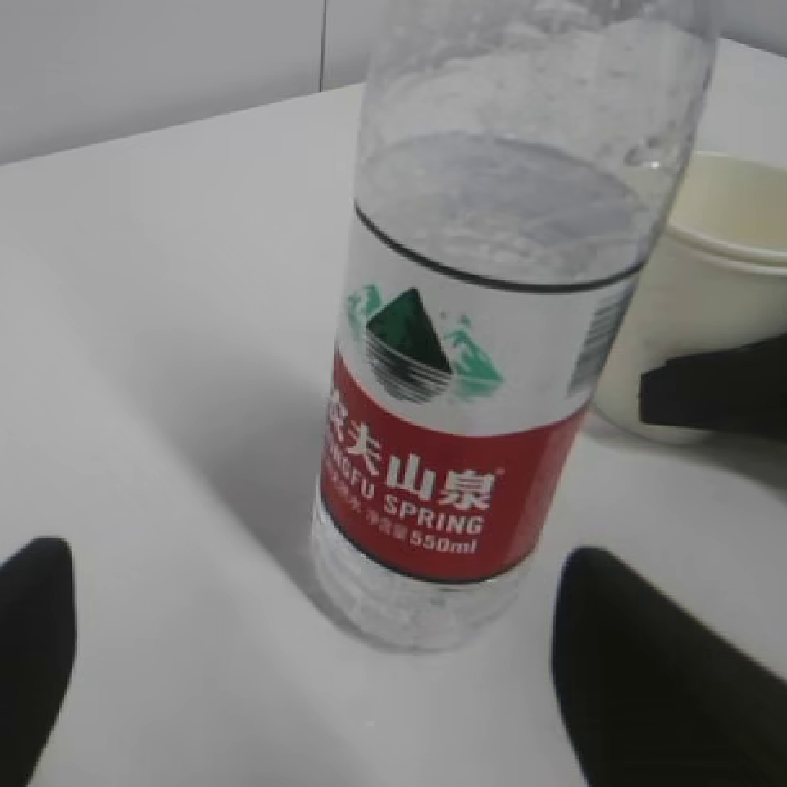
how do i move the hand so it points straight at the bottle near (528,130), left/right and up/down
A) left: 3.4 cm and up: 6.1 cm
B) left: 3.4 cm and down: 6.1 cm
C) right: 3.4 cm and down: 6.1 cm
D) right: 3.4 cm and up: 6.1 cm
D
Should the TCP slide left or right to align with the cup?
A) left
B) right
B
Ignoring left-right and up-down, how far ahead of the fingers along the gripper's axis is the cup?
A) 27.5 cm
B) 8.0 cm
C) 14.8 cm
C
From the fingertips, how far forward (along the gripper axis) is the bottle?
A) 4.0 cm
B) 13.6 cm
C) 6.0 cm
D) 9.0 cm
A
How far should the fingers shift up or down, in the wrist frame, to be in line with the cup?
up: 0.7 cm
